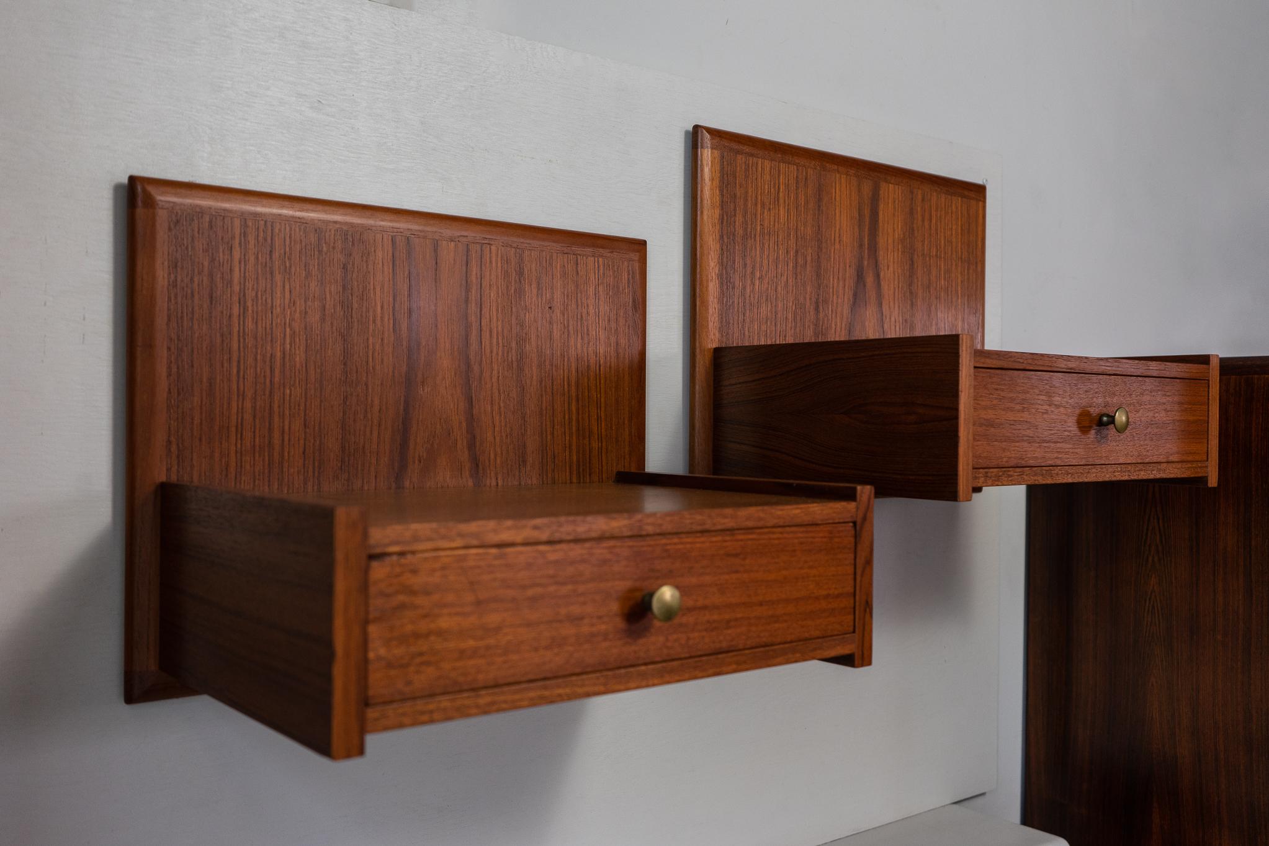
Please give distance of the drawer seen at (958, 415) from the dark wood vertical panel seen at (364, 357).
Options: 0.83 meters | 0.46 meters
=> 0.46 meters
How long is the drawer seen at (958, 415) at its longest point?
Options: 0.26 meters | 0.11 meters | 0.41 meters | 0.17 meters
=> 0.41 meters
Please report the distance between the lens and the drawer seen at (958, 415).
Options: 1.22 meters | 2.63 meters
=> 1.22 meters
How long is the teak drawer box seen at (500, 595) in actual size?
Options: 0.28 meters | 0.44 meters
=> 0.44 meters
